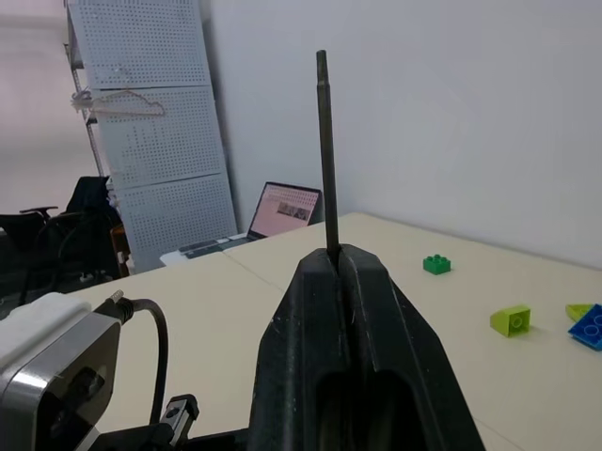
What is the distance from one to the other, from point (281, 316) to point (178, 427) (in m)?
0.14

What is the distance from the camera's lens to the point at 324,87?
8.9 cm

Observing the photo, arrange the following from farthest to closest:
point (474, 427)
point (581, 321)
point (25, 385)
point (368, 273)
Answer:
point (581, 321)
point (25, 385)
point (368, 273)
point (474, 427)

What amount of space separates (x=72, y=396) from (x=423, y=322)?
0.12 metres

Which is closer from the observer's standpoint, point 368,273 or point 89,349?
point 368,273

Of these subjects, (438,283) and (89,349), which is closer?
(89,349)

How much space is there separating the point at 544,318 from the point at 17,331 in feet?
1.69

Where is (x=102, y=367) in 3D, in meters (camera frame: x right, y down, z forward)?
(-0.072, 0.053, 0.137)

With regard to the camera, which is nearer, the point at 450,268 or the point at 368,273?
the point at 368,273

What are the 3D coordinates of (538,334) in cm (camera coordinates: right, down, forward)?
(27.9, 12.2, 41.7)

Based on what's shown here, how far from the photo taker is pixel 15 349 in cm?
11.0

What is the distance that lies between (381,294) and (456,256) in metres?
0.64

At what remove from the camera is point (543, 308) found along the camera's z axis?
1.522ft

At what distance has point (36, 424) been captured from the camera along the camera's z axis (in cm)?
10.3

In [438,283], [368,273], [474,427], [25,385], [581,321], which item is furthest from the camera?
[438,283]

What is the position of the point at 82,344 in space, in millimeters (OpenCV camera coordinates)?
(-71, 39, 122)

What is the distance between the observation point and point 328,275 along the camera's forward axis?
0.252ft

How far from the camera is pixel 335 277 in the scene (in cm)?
7.7

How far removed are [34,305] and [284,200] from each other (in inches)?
51.69

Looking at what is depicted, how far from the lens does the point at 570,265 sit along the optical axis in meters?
0.57

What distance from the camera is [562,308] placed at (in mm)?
458

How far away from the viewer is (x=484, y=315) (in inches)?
18.50
